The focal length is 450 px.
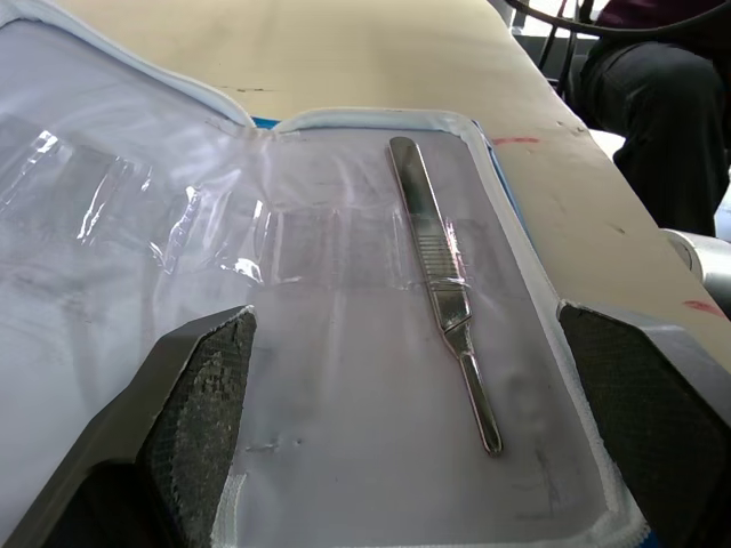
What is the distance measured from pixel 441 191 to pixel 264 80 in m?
0.127

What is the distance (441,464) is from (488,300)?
0.044 metres

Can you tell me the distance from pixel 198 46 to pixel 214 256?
19.5cm

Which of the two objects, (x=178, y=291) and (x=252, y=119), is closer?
(x=178, y=291)

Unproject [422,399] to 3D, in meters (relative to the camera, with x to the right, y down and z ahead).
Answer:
(0.011, 0.026, 0.092)

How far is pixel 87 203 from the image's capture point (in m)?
0.116

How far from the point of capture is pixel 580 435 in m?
0.087

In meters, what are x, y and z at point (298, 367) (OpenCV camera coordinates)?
(-0.015, 0.020, 0.096)

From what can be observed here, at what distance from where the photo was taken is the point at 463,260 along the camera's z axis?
12.2cm

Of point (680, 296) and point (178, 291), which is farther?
point (680, 296)

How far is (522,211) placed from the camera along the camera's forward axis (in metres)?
0.151

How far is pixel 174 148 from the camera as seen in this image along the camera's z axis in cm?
14.7

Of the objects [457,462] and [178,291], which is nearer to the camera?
[457,462]

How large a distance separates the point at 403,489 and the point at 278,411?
0.092 feet

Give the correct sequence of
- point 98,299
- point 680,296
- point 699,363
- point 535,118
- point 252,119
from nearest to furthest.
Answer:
point 699,363 < point 98,299 < point 680,296 < point 252,119 < point 535,118

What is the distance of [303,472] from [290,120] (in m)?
0.128

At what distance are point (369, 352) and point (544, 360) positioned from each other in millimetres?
39

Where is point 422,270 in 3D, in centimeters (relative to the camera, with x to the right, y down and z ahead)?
(1.4, -0.1, 11.8)

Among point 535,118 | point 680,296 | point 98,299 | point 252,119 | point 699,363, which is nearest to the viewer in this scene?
point 699,363

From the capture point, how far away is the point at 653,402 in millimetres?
68

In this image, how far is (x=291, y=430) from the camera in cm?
8.6

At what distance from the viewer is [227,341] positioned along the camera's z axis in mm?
81

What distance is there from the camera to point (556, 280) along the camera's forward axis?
5.01 inches
